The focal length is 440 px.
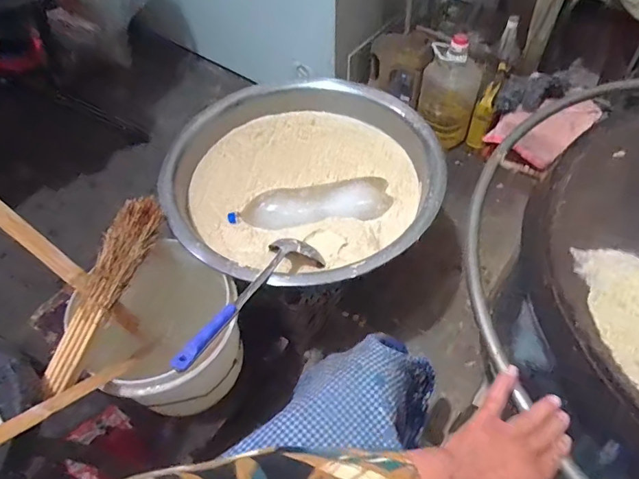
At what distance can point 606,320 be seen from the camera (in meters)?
0.497

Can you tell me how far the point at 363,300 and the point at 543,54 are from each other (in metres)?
0.824

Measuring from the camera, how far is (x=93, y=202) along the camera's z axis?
1.357 metres

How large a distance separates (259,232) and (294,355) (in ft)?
0.980

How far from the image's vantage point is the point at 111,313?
69.4cm

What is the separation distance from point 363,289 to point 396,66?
0.677m

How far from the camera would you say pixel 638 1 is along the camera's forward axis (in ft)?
3.367

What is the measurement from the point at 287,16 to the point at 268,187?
1592 mm

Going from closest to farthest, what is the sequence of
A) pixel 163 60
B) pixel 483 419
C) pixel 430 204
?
pixel 483 419 → pixel 430 204 → pixel 163 60

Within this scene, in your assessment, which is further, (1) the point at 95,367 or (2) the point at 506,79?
(2) the point at 506,79

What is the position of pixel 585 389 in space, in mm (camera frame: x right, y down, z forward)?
(339, 191, 561)

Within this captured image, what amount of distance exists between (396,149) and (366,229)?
21.2 cm

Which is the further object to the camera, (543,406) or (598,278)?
(598,278)

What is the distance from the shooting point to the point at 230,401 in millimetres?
900

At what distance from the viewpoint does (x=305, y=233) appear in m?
0.844

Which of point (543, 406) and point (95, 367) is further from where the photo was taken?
point (95, 367)

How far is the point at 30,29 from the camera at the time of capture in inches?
37.96

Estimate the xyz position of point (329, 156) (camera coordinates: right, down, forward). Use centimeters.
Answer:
(2.1, -18.0, 96.0)

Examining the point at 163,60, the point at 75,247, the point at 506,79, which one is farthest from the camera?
the point at 163,60

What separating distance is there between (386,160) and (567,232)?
449mm

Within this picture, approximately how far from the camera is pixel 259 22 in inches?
82.75

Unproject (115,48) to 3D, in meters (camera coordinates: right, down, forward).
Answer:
(-0.676, -0.635, 1.480)

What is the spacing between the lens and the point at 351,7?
44.78 inches
